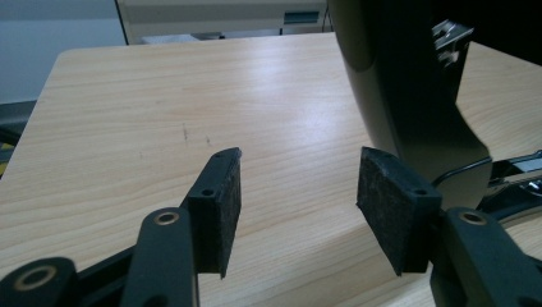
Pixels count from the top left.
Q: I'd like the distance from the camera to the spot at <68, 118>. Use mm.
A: 295 mm
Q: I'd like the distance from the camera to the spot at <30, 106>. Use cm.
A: 125.5 cm
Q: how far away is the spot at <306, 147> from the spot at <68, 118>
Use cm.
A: 25.5 cm
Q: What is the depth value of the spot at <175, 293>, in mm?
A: 47 mm
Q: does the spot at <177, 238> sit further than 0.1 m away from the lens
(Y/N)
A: N
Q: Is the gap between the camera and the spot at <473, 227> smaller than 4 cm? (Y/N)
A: N
